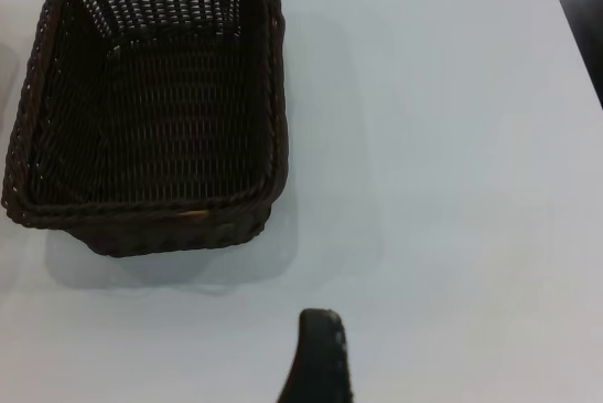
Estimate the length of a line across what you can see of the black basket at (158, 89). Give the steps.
Real size ≈ 19.0 cm
Opposite edges: (22, 91), (286, 103)
Size in pixels = √((286 - 22)² + (103 - 91)²) = 264 px
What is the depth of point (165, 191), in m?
0.53
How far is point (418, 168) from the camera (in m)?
0.54
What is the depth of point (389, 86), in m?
0.59
